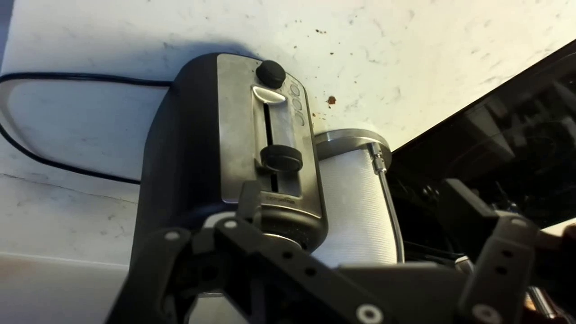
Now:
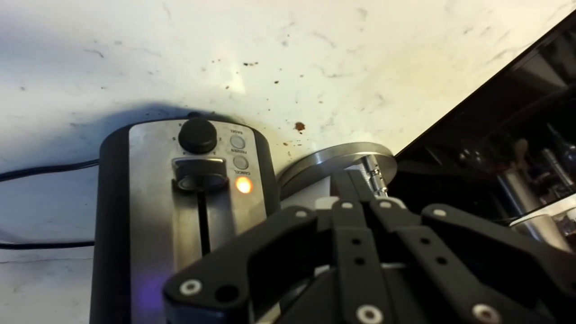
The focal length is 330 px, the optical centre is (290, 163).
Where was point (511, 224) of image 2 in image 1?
[455, 261]
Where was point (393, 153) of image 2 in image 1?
[390, 149]
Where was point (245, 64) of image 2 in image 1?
[316, 30]
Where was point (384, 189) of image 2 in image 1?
[384, 170]
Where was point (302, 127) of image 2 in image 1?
[333, 101]
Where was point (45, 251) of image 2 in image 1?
[58, 173]
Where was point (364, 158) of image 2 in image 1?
[370, 144]
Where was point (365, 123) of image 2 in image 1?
[379, 112]
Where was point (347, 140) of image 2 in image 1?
[360, 125]
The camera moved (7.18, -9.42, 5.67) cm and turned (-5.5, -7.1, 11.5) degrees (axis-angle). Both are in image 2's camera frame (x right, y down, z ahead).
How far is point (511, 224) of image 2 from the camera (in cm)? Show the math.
In image 1: (455, 261)
Lens distortion: small
Without the rotation = (455, 261) rotated by (5.5, 7.1, -11.5) degrees = (520, 193)
Disparity in y = 193 − 224 = -31 px
Pixels from centre = 193 − 163 = 30 px
Depth = (focal length × move down − pixels from centre × move ahead) / disparity = (330 × (-9.42) − 30 × 5.67) / (-31) = (-3108.6 − 170.1) / (-31) = -3278.7 / (-31) = 105.8 cm
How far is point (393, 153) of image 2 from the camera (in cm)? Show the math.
In image 1: (390, 149)
Lens distortion: small
Without the rotation = (390, 149) rotated by (5.5, 7.1, -11.5) degrees = (429, 91)
Disparity in y = 91 − 153 = -62 px
Pixels from centre = 91 − 163 = -72 px
Depth = (focal length × move down − pixels from centre × move ahead) / disparity = (330 × (-9.42) − (-72) × 5.67) / (-62) = (-3108.6 − (-408.24)) / (-62) = -2700.36 / (-62) = 43.6 cm
